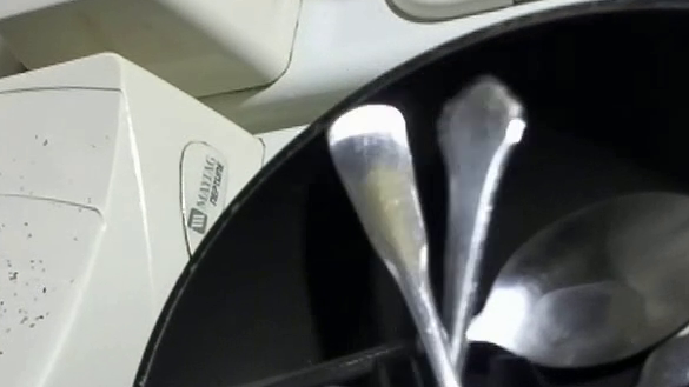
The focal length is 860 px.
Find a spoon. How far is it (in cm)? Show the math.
Location: (608, 280)
Endpoints: (567, 217), (635, 353)
Size in the image = √((635 - 567)² + (353 - 217)²) = 152 px
Actual size ≈ 3.7 cm
Depth = focal length × actual size / size in the image = 860 × 3.7 / 152 = 20.9 cm
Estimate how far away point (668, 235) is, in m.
0.196
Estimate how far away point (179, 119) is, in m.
0.385
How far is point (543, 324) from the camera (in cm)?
20.4
